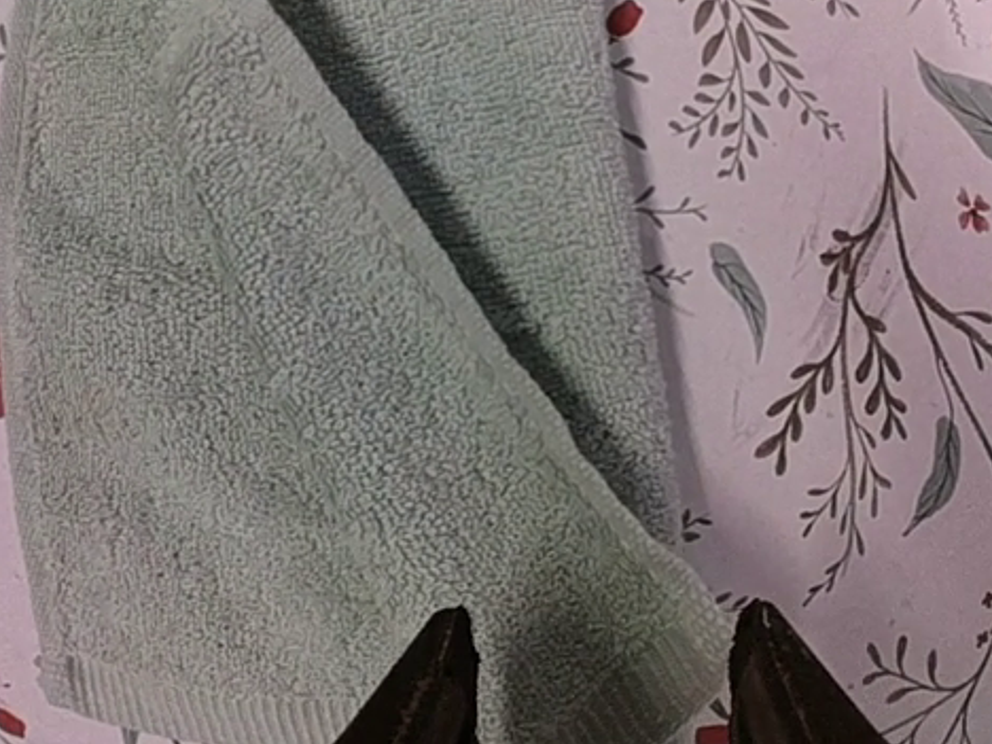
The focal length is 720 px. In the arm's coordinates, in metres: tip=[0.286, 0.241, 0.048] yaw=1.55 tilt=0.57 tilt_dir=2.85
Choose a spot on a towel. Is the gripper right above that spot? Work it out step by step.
Towel: pixel (333, 391)
Going straight down, the gripper lands at: (579, 579)
Offset right in the image ≈ -0.043 m
Offset up in the image ≈ 0.034 m
Image right, in the arm's axes = (cos(yaw), sin(yaw)) = (cos(1.55), sin(1.55)) = (0.021, 1.000)
Image up, in the arm's axes = (-sin(yaw), cos(yaw)) = (-1.000, 0.021)
Move = offset right × image right + offset up × image up = -0.043 × (0.021, 1.000) + 0.034 × (-1.000, 0.021) = (-0.035, -0.042) m
New position = tip + move = (0.286, 0.241) + (-0.035, -0.042) = (0.251, 0.199) m
Length of the move = √((-0.035)² + (-0.042)²) = 0.055 m
Lined up (within 0.02 m)? 0.055 ≥ 0.02, so no
